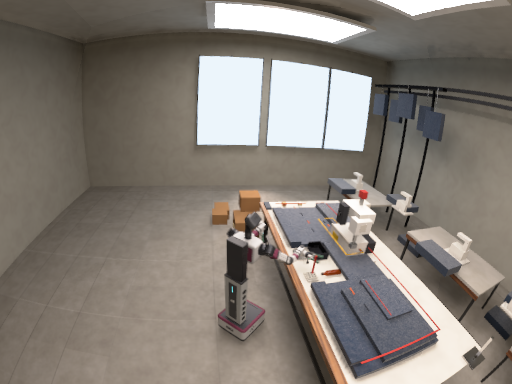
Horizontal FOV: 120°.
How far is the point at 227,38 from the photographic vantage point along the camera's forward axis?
17.598 feet

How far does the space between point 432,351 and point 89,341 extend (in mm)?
3428

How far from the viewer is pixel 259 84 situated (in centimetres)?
580.9

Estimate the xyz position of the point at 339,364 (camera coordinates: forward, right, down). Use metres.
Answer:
(1.377, 0.601, 1.242)

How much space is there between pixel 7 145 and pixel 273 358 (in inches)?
206.24

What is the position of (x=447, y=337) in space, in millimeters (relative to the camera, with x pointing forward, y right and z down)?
(1415, 1706, 1296)

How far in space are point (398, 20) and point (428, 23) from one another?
545 mm

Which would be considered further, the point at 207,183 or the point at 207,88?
the point at 207,183

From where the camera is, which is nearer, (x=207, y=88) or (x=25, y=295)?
(x=25, y=295)

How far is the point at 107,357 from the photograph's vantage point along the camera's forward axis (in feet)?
6.013

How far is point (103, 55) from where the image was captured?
489.2cm

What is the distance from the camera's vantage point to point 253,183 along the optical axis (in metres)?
6.986

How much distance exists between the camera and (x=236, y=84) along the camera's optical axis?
572.0 centimetres

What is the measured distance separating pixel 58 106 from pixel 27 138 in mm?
1370

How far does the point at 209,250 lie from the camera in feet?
12.934

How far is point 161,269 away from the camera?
3.359 m

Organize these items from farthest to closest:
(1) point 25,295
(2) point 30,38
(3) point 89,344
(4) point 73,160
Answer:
(4) point 73,160
(2) point 30,38
(1) point 25,295
(3) point 89,344

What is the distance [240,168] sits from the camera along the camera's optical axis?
6.755 metres

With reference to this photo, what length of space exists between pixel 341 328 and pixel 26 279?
4397 millimetres

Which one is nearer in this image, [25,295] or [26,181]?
[25,295]

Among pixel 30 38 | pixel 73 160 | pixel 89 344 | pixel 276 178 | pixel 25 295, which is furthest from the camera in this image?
pixel 276 178

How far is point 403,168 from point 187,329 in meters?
6.539

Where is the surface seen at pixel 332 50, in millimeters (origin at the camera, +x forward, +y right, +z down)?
(5850, 2160, -3996)
